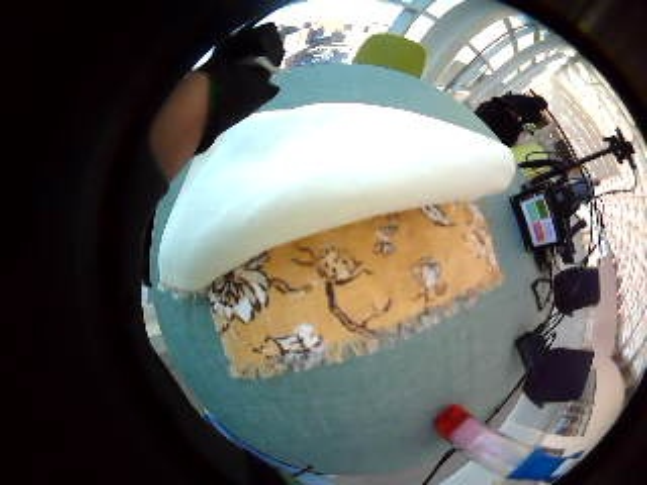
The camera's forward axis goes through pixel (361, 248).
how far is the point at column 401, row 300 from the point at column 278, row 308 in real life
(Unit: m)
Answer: Approximately 0.115m.
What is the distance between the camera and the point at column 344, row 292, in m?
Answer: Depth: 0.136m.
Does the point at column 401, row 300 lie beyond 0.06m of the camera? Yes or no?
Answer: yes
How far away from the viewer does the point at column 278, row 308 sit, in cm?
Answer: The depth is 11.8cm.
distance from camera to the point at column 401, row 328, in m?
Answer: Its depth is about 0.138m.
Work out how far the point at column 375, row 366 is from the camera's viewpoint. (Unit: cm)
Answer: Approximately 13.1cm.
